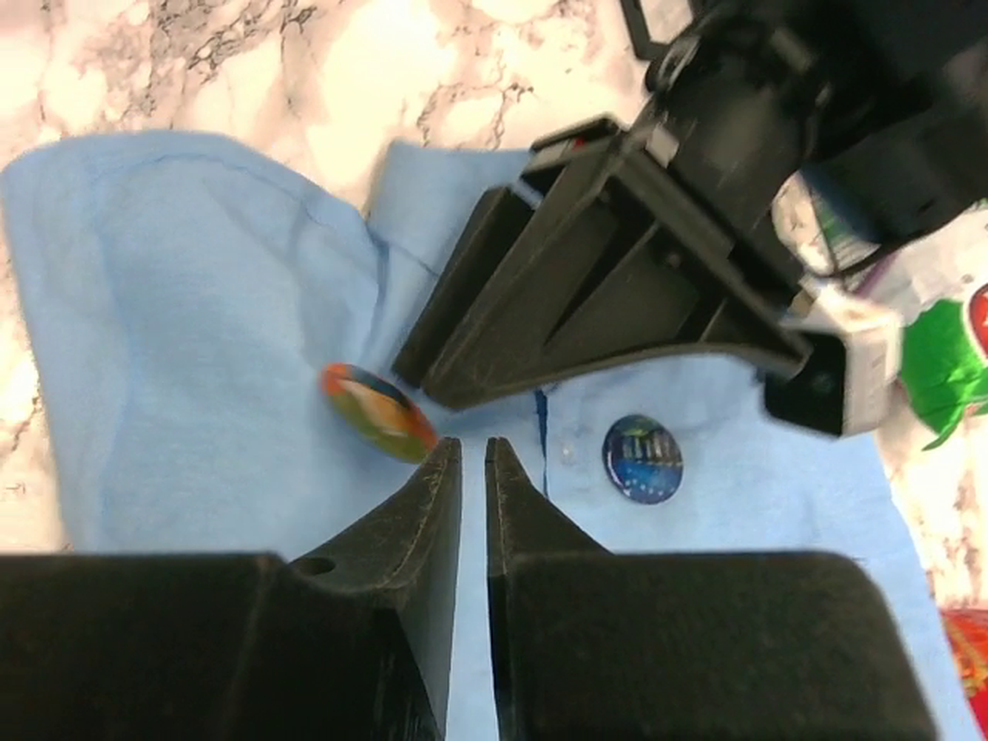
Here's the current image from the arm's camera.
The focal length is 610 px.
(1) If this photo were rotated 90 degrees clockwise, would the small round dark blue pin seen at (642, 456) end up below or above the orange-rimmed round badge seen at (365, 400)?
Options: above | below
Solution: below
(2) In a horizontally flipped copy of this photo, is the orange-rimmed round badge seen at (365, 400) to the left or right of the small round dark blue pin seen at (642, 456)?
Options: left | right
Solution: right
